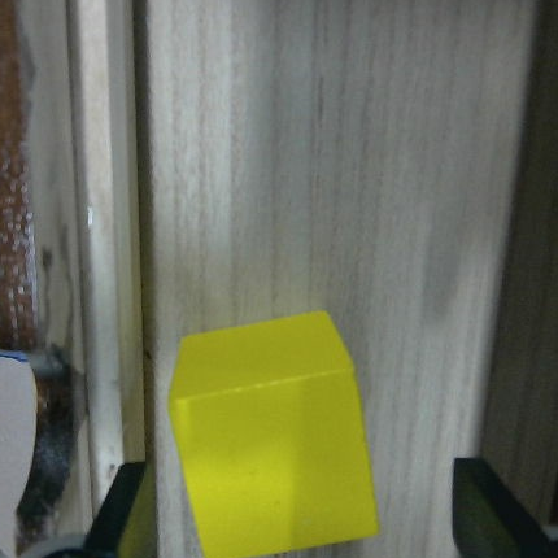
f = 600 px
Find the depth of the block at x=265, y=404.
1) 28.8 cm 2) 53.7 cm 3) 100.3 cm 4) 15.4 cm
Answer:
4
Give your best guess for how wide the block at x=265, y=404 is.
1) 7.8 cm 2) 4.8 cm 3) 12.5 cm 4) 20.2 cm
Answer:
2
